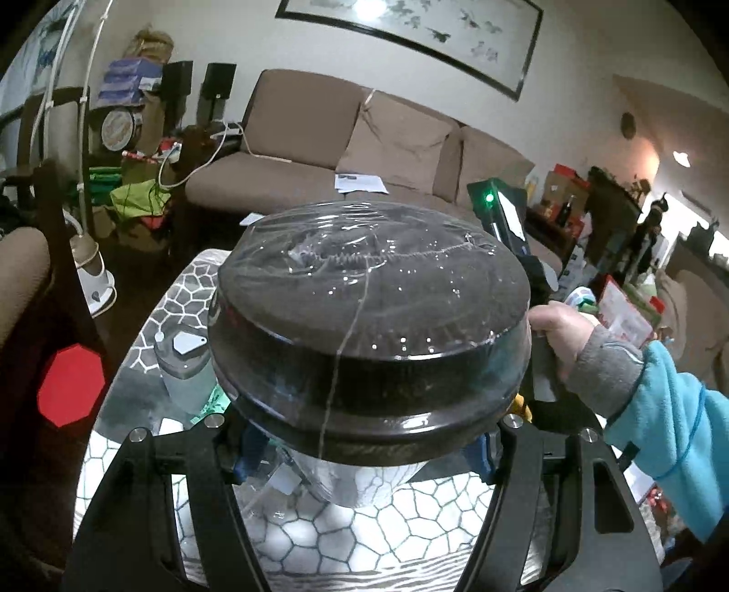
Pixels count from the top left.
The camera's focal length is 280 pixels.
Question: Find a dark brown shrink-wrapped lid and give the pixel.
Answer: <369, 328>

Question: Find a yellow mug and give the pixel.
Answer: I don't see the yellow mug anywhere in the frame.

